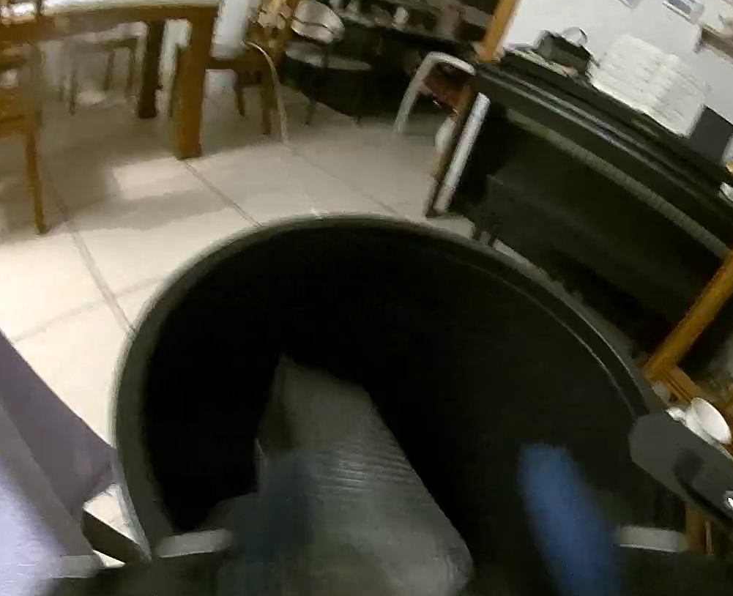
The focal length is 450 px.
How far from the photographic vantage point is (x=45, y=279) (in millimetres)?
1155

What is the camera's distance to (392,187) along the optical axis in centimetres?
222.3

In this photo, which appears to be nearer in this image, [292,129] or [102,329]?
[102,329]

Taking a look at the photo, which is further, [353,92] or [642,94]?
[353,92]

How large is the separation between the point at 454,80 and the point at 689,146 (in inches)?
72.42

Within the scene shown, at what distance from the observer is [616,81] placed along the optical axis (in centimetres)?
136.3

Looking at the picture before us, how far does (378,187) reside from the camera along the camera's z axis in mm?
2174

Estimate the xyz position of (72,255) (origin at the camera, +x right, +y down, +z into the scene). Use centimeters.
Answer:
(-98.8, -16.2, 127.1)

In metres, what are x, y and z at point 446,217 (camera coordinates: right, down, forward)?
(0.372, -0.388, 2.101)

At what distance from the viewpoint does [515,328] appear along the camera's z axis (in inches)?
11.70

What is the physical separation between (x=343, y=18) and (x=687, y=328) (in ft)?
9.370

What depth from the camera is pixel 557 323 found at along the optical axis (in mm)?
281

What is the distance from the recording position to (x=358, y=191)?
208.2cm

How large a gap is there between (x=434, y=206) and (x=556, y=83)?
807 millimetres

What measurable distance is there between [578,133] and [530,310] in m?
1.390

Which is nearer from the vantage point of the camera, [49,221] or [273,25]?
[49,221]

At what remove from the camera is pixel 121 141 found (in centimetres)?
197.6

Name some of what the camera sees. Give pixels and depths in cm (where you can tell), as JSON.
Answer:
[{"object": "crumpled silvery plastic bag", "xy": [360, 497]}, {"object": "round black trash bin", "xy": [199, 305], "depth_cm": 21.0}, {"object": "black piano", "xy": [616, 166], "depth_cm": 131.6}]
